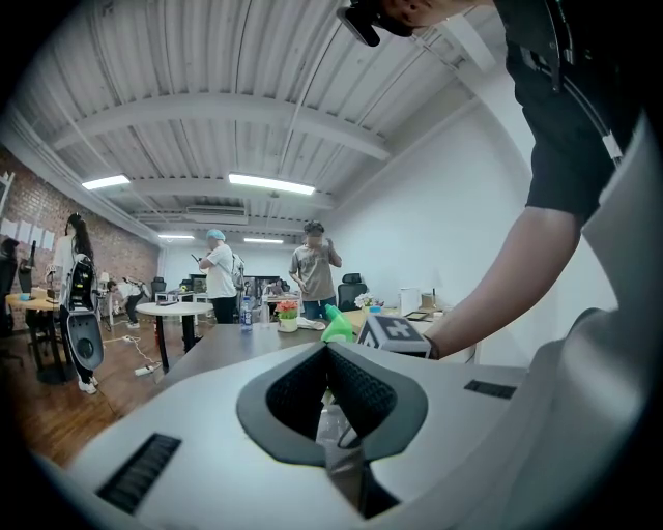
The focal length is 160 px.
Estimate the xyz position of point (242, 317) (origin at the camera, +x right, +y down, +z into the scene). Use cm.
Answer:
(-54.3, 32.9, 87.5)

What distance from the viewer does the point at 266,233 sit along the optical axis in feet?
15.641

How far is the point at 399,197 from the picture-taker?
1897 millimetres

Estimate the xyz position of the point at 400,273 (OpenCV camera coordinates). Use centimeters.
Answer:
(91.6, 11.8, 192.5)

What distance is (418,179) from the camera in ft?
5.314

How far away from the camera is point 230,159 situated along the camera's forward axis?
2025 mm

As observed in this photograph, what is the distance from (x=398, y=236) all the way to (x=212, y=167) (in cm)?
323.3

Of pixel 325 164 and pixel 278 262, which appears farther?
pixel 278 262

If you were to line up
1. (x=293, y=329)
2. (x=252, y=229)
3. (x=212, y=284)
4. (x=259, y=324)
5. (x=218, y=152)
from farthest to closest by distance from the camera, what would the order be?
(x=252, y=229) > (x=218, y=152) > (x=212, y=284) > (x=259, y=324) > (x=293, y=329)

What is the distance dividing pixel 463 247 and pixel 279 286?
3751mm

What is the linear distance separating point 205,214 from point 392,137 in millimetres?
4089

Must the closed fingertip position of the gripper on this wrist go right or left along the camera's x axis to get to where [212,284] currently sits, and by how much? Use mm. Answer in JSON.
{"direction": "left", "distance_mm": 1318}

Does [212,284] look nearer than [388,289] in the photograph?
Yes

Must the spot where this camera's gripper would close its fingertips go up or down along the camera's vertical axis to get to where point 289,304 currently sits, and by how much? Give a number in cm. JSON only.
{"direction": "down", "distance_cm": 19.0}

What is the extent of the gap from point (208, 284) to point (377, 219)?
2.431 metres

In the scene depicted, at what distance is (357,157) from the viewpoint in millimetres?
2297

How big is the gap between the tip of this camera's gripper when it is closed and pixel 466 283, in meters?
1.666

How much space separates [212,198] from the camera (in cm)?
300.6

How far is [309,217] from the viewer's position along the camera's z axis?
15.438 feet

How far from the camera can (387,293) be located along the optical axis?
2105 mm

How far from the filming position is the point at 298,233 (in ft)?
16.626

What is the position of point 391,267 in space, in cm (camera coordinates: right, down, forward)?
(84.4, 3.9, 207.0)

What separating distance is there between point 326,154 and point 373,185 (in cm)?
91.2

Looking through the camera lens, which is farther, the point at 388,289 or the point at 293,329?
the point at 388,289

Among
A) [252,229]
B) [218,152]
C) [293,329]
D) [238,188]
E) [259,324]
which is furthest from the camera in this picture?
[252,229]

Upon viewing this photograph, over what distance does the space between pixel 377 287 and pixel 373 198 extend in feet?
4.656

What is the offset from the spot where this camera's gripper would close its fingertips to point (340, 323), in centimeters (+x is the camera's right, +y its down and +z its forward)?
(1.8, 9.2, 26.0)
